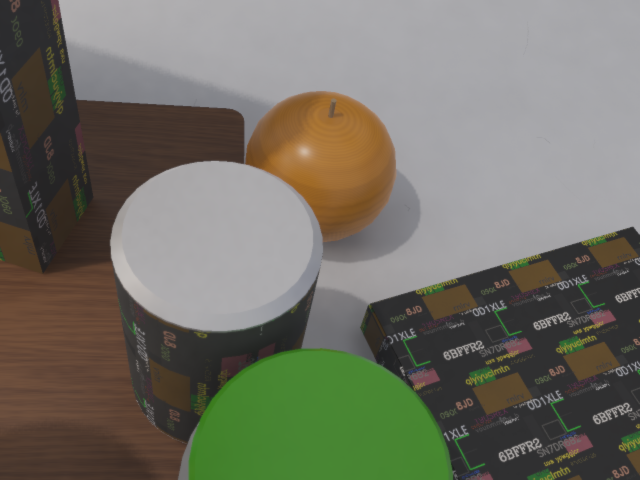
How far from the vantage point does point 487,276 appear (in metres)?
0.369

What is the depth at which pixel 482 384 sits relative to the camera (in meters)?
0.333

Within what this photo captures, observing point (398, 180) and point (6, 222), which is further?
point (398, 180)

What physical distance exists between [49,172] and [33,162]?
0.018 metres

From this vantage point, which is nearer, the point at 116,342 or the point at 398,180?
the point at 116,342

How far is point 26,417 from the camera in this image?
31.9cm

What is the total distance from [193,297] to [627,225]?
0.298m

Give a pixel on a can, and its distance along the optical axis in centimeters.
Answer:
(210,282), 24.3 centimeters

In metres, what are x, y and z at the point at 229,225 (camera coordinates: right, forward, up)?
(-0.032, 0.258, 0.005)

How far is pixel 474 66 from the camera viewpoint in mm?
505

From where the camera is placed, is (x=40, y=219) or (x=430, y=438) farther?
(x=40, y=219)

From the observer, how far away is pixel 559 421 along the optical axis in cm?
32.7

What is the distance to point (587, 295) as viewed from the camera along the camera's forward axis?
0.371m

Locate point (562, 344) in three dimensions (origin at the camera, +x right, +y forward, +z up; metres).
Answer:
(0.116, 0.351, -0.050)

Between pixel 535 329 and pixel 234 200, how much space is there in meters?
0.172

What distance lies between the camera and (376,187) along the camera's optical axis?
356 millimetres

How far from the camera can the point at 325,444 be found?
0.228 metres

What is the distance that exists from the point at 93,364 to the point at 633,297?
0.268m
